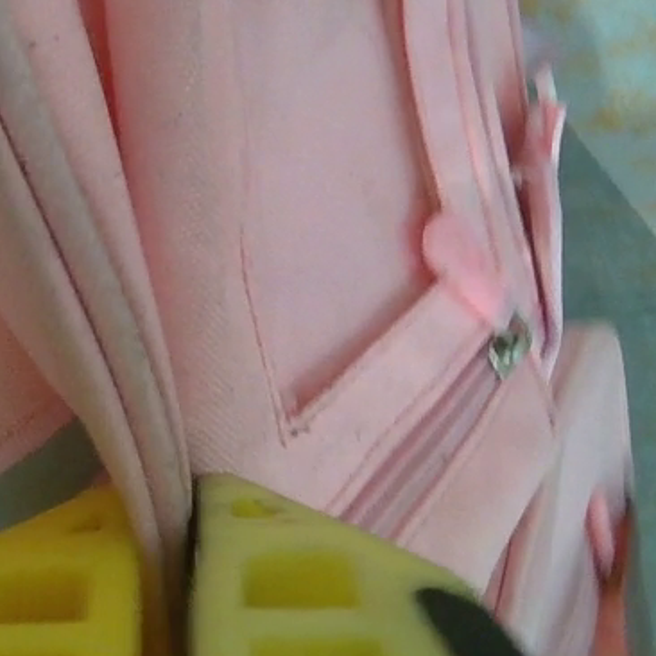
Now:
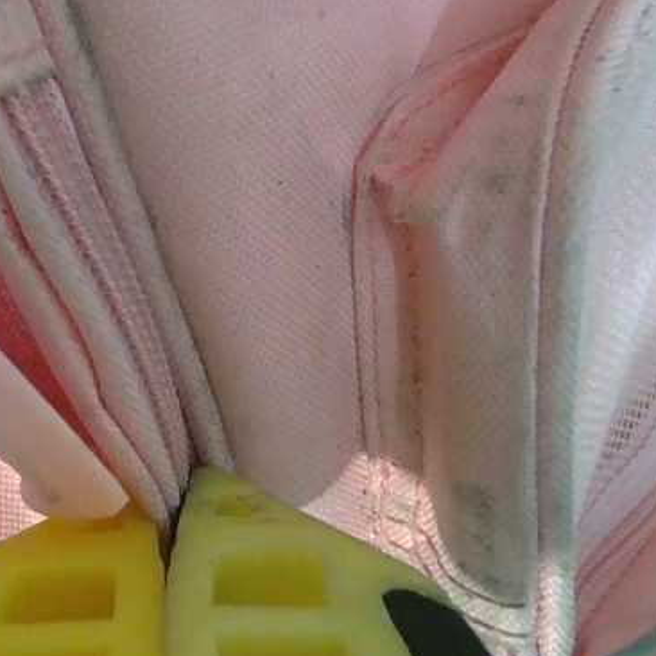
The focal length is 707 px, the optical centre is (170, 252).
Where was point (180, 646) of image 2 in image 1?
on the gripper
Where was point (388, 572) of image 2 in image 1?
on the gripper
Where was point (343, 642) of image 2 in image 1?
on the gripper
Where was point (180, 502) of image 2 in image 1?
on the gripper
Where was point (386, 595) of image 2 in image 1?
on the gripper
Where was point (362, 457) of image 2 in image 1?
out of view
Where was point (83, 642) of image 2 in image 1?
on the gripper
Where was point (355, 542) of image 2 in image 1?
on the gripper
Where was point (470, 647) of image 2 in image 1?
on the gripper
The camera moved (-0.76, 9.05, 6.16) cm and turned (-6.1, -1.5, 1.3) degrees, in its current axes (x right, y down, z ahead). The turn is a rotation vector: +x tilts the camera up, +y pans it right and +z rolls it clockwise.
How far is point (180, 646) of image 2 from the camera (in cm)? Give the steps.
In image 1: it moves with the camera, so can't triangulate
Estimated depth ≈ 5.7 cm
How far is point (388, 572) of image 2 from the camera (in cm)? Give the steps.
In image 1: it moves with the camera, so can't triangulate
Estimated depth ≈ 6.6 cm
